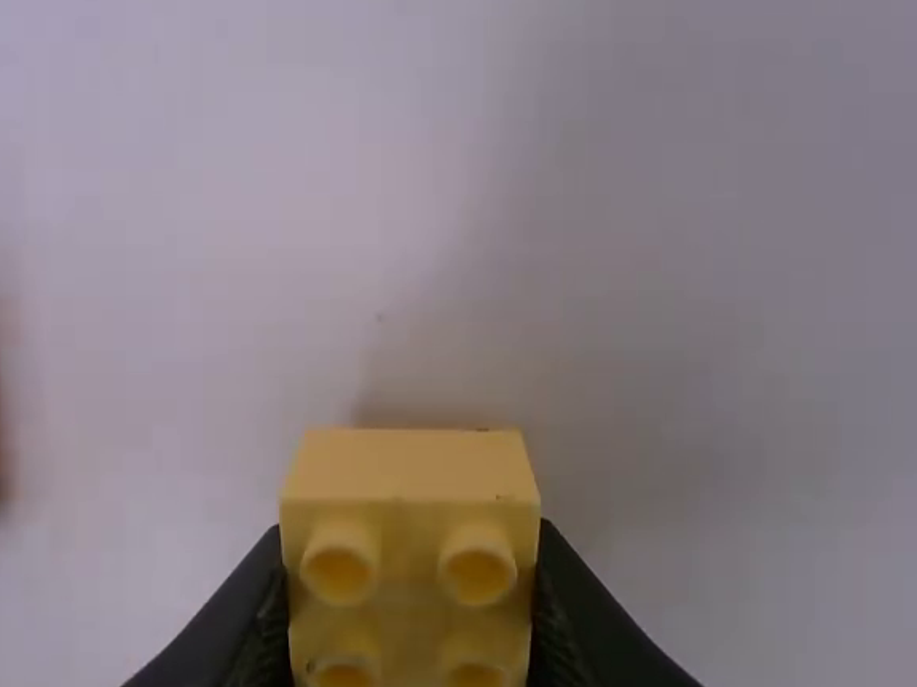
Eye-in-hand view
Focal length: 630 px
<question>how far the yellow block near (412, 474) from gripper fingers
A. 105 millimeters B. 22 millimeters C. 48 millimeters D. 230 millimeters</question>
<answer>B</answer>
